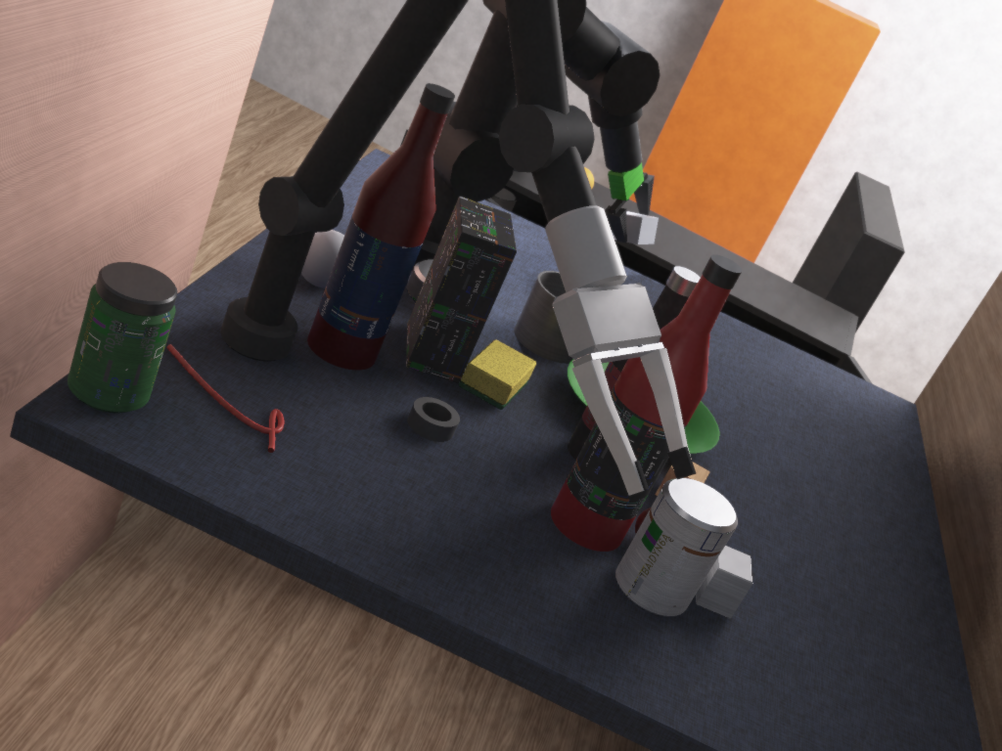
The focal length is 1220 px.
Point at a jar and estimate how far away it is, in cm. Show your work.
Position in the image: (122, 337)
Edge pixels: (100, 410), (143, 265)
Span in the image = sqrt((143 - 100)^2 + (410 - 265)^2) = 151 px
Real span ≈ 12.9 cm
Depth = focal length * real span / span in the image = 1220 * 12.9 / 151 = 104.2 cm
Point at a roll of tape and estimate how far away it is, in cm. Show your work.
Position in the image: (433, 419)
Edge pixels: (411, 409), (455, 429)
Span in the image = sqrt((455 - 411)^2 + (429 - 409)^2) = 48 px
Real span ≈ 4.9 cm
Depth = focal length * real span / span in the image = 1220 * 4.9 / 48 = 124.5 cm
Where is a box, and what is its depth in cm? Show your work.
Position in the image: (460, 289)
Edge pixels: (427, 373), (494, 209)
Span in the image = sqrt((494 - 427)^2 + (373 - 209)^2) = 177 px
Real span ≈ 19.1 cm
Depth = focal length * real span / span in the image = 1220 * 19.1 / 177 = 131.6 cm
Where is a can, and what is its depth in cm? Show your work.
Position in the image: (675, 547)
Edge pixels: (641, 608), (710, 487)
Span in the image = sqrt((710 - 641)^2 + (608 - 487)^2) = 139 px
Real span ≈ 12.7 cm
Depth = focal length * real span / span in the image = 1220 * 12.7 / 139 = 111.5 cm
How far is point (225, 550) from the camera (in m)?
2.36
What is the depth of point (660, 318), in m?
1.22
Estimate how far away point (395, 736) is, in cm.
212.6
